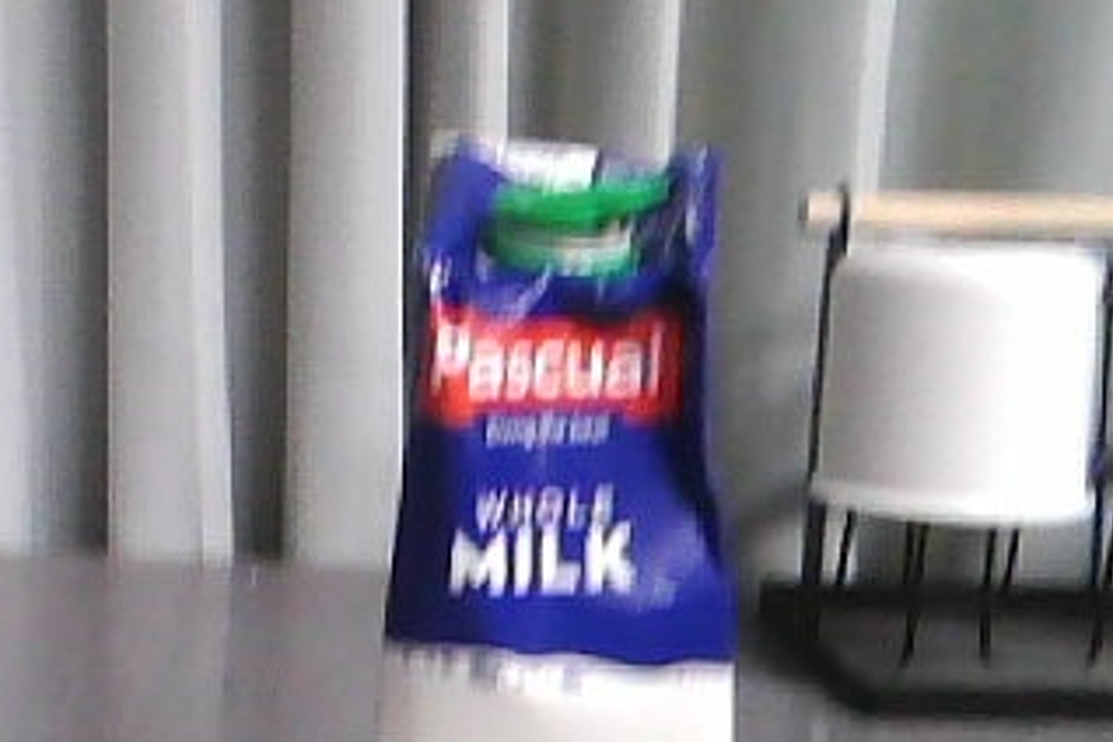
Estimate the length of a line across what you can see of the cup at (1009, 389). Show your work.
Real size ~ 9.4 cm
Edges: (1009, 243), (1009, 523)
Size in pixels = 523 - 243 = 280 px
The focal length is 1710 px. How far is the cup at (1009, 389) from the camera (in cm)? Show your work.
Distance = focal length * real size / size in pixels = 1710 * 9.4 / 280 = 57.4 cm
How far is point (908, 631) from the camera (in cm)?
65.8
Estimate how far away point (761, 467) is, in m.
0.789
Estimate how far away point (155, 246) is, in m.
0.773
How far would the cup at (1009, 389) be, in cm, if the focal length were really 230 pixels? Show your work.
Distance = focal length * real size / size in pixels = 230 * 9.4 / 280 = 7.7 cm
